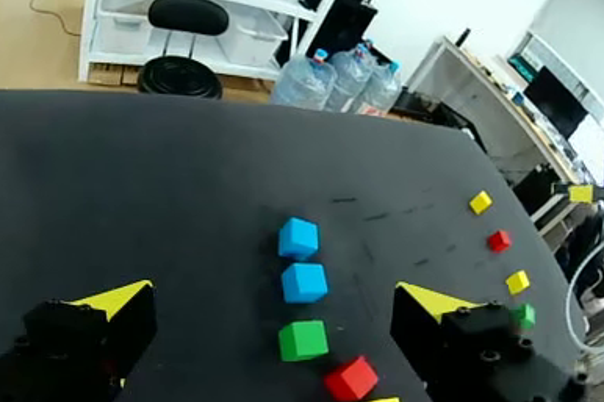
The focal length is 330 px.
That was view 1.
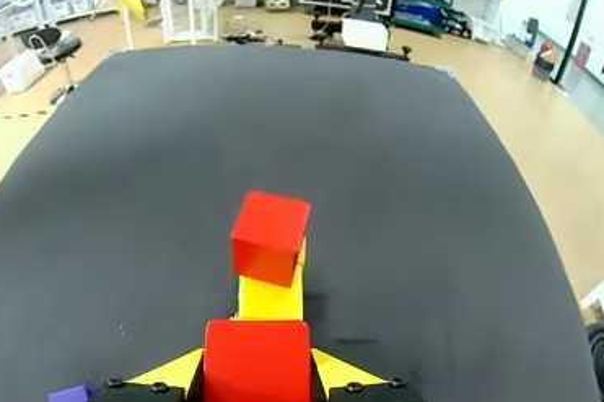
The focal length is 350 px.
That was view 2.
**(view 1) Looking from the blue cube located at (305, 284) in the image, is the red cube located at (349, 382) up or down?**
down

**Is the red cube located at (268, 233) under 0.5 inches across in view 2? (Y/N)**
N

